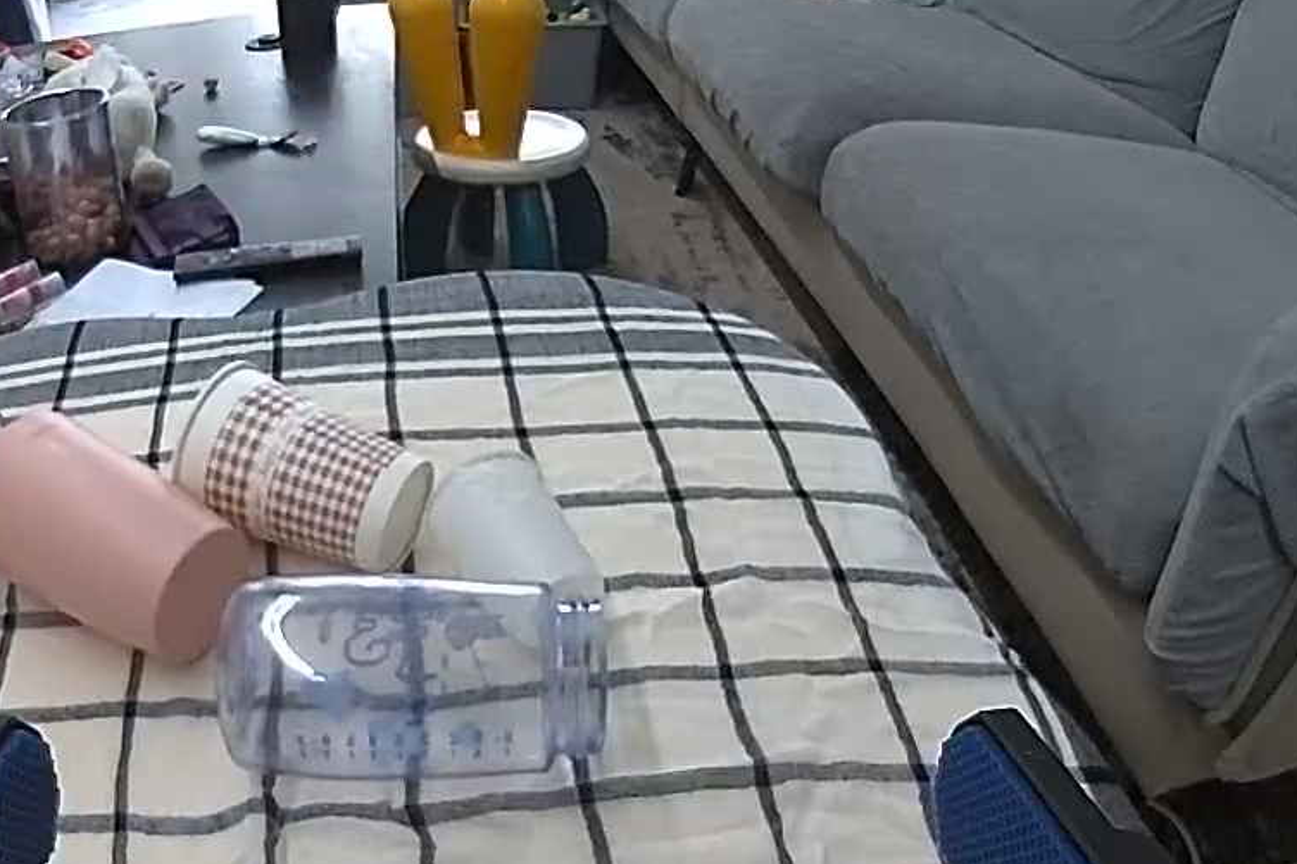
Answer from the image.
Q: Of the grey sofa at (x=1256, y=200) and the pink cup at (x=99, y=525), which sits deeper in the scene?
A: the grey sofa
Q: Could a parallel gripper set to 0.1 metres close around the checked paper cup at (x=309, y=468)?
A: yes
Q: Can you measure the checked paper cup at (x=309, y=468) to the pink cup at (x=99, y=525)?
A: 0.087 metres
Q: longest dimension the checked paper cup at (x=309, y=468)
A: 0.106 metres
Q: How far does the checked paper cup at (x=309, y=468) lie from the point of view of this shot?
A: 0.419 metres
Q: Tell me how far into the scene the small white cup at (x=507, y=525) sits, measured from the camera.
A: 0.402 metres
